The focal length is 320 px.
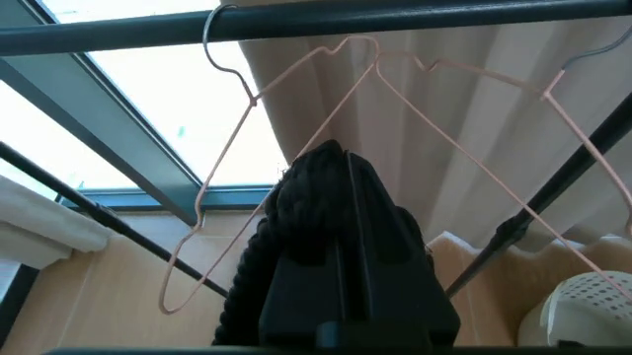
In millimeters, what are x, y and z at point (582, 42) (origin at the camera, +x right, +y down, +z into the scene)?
(398, -198, 463)

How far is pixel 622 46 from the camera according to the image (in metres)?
0.45

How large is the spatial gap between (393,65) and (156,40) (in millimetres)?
401

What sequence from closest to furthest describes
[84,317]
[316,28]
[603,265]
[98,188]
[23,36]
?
1. [316,28]
2. [23,36]
3. [603,265]
4. [84,317]
5. [98,188]

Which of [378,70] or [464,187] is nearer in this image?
[378,70]

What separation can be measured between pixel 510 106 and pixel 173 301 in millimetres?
1369

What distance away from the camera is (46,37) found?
335mm

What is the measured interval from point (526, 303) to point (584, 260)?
0.25 metres

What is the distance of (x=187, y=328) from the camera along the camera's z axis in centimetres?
126.2

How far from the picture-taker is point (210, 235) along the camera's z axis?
145.7 centimetres

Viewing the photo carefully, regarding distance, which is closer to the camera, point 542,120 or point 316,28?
point 316,28

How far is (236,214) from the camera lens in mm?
1494

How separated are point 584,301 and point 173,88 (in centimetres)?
143.8

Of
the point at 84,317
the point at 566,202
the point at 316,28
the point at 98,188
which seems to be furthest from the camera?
the point at 98,188

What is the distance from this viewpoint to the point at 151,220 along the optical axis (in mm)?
1564

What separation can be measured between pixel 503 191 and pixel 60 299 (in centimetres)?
176.2

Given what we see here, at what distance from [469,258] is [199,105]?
1127 millimetres

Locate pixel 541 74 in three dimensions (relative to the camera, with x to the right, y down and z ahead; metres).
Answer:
(0.394, -0.176, 0.540)

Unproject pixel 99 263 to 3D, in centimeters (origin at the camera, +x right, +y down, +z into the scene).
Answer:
(-99.5, 40.6, 147.4)

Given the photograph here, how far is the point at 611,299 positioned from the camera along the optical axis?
0.91 meters

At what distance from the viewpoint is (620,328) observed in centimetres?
93.1

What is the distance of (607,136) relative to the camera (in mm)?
266

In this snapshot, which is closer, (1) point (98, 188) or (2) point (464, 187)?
(2) point (464, 187)
